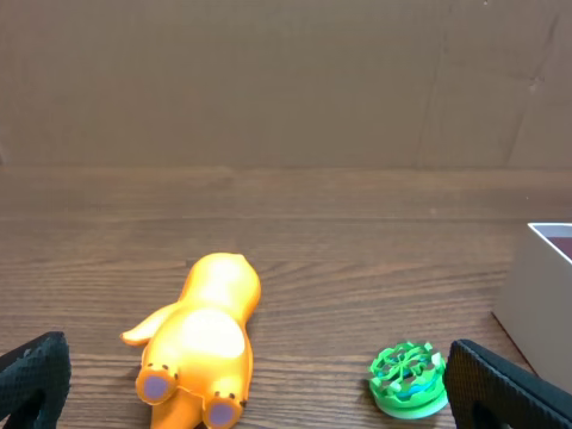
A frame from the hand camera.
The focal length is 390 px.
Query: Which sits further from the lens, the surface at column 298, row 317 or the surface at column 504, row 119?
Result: surface at column 504, row 119
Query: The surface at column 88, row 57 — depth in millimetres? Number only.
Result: 512
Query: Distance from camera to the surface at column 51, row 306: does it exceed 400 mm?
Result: nope
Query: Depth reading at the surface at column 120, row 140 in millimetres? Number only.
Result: 576
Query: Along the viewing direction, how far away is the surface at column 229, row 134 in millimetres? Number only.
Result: 580
